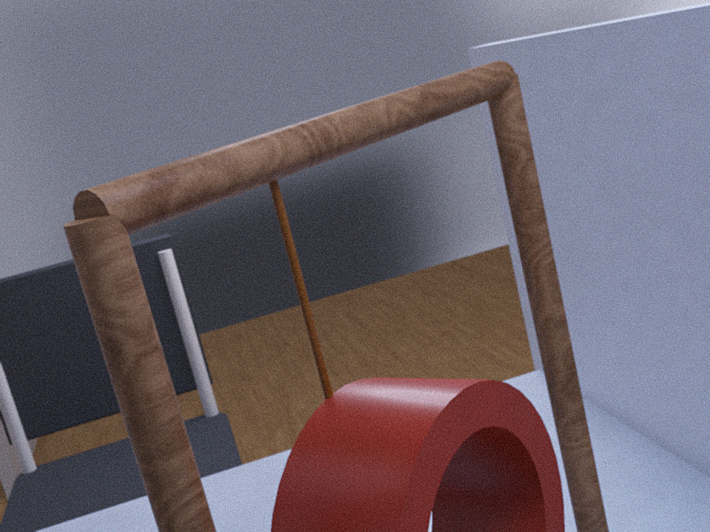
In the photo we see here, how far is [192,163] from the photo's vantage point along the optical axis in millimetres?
271

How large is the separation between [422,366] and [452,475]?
3025 millimetres

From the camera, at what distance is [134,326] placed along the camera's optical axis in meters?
0.25

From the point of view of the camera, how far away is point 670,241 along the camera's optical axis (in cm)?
60.9

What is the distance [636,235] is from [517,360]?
2586 millimetres

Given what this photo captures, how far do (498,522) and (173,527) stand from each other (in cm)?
13.5

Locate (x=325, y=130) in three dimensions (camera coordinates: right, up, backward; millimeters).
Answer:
(-10, 45, -314)

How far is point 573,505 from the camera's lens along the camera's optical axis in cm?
46.1

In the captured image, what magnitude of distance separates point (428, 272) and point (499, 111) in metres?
4.27

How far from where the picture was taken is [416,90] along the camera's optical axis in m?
0.36

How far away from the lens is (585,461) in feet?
1.48

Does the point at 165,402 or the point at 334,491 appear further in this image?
the point at 334,491

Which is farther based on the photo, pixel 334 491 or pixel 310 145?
pixel 310 145

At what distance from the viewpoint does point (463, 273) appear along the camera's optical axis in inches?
176.65

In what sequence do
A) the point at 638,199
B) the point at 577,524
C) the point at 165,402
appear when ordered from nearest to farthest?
the point at 165,402
the point at 577,524
the point at 638,199

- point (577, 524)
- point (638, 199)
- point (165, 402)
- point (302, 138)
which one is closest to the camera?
point (165, 402)

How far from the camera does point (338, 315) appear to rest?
4.30 m

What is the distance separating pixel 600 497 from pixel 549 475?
136 mm

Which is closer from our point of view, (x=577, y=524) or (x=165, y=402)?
(x=165, y=402)

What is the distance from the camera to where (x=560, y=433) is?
0.45m

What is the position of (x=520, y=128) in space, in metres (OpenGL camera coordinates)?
(0.073, 0.061, -0.417)

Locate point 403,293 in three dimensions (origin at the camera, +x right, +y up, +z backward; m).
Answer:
(0.225, -0.129, -4.394)
